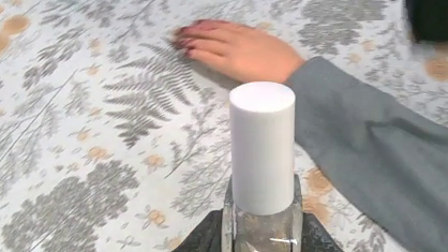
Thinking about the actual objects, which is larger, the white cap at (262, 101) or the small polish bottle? The small polish bottle.
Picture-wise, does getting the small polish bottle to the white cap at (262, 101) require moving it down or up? Up.
